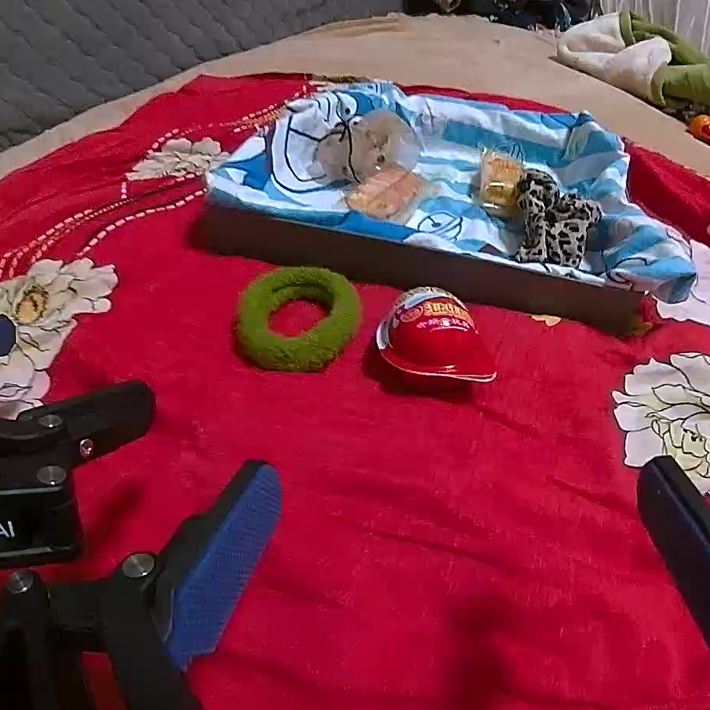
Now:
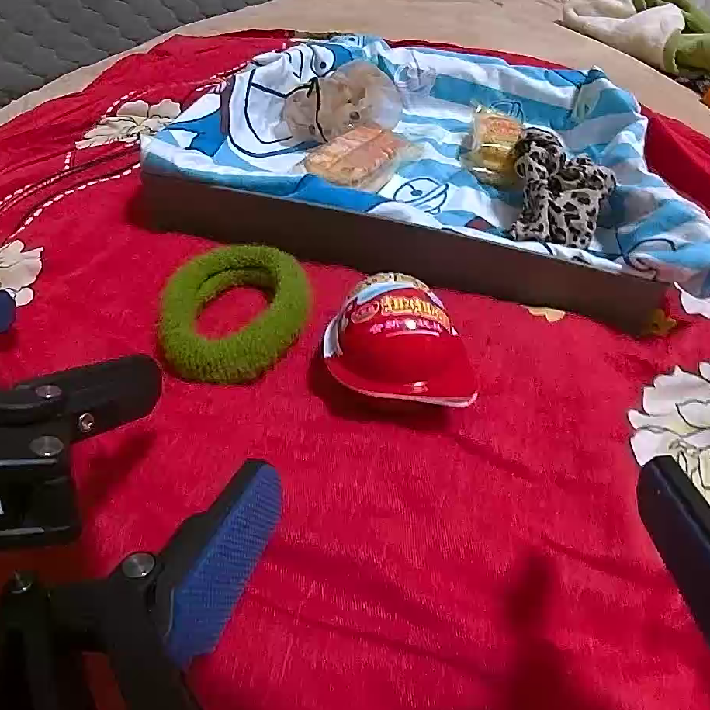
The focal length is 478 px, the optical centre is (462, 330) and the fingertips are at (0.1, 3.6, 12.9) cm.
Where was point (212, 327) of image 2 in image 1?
[284, 329]
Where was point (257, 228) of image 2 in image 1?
[310, 253]
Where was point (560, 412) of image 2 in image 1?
[559, 391]
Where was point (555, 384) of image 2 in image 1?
[554, 371]
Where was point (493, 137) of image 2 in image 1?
[499, 177]
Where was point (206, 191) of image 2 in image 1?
[267, 222]
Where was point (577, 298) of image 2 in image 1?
[570, 306]
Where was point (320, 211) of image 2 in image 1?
[364, 240]
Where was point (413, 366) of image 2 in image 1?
[447, 353]
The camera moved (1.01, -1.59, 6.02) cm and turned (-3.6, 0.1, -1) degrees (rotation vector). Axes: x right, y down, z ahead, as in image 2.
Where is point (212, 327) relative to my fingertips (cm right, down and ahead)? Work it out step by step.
In image 1: (284, 329)
Lens distortion: too large to triangulate
Depth ≈ 19.2 cm
Right of the camera ≈ -11.2 cm
Down from the camera ≈ -0.1 cm
Offset = (right, down, depth) - fingertips = (-11.2, -0.1, 19.2) - (0.1, 3.6, 12.9) = (-11.3, -3.7, 6.3) cm
Is that point where the fingertips would close? no
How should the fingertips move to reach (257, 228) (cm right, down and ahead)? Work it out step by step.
In image 1: (310, 253)
Lens distortion: too large to triangulate
Depth ≈ 23.1 cm
Right of the camera ≈ -10.8 cm
Down from the camera ≈ -5.3 cm
Offset = (right, down, depth) - fingertips = (-10.8, -5.3, 23.1) - (0.1, 3.6, 12.9) = (-10.9, -8.9, 10.2) cm
Is that point where the fingertips would close? no
